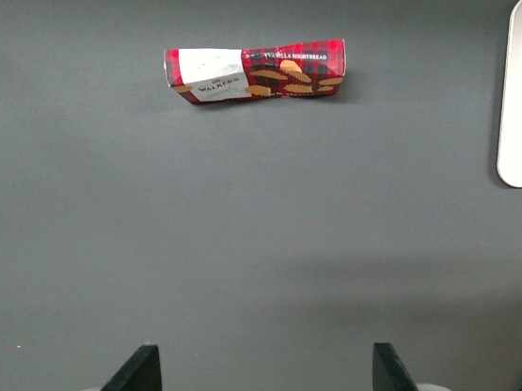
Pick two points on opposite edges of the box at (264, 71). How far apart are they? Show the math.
Physical size ≈ 21.0 cm
Opposite edges: (166, 77), (345, 67)
Size in the image = √((345 - 166)² + (77 - 67)²) = 179 px
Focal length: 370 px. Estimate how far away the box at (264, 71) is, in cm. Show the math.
Distance from the camera = focal length · physical size / size in the image = 370 · 21.0 / 179 = 43.4 cm
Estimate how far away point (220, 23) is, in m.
0.508
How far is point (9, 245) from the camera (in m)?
0.561
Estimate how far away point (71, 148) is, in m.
0.536
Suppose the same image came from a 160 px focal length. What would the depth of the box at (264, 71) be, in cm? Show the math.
Distance from the camera = focal length · physical size / size in the image = 160 · 21.0 / 179 = 18.8 cm
